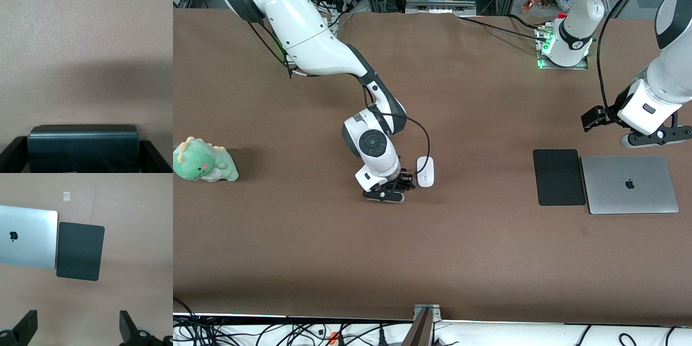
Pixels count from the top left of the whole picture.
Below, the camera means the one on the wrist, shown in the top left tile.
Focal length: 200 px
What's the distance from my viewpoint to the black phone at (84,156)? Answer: Approx. 122 mm
